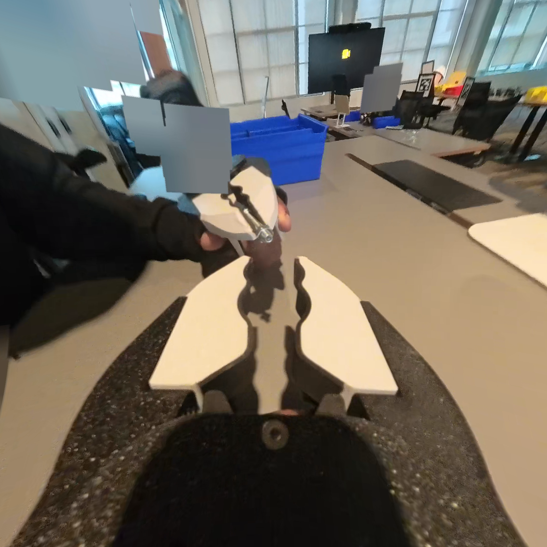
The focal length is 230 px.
What depth would a depth sensor at the camera report for the spot at (334, 171)?

0.542 metres

The spot at (351, 184) is how far from the camera?

0.480 metres

Roughly how far is the spot at (380, 217) from the spot at (361, 177) in the actual scene?

0.177 metres

I want to know how far the spot at (361, 177) is from the camera.

0.499 metres

Compare the spot at (98, 184) with the spot at (351, 54): which one is closer to the camera?

the spot at (98, 184)

Tell me the distance between the camera and the spot at (104, 355).

0.220 metres

depth of the spot at (380, 217)

0.369 metres

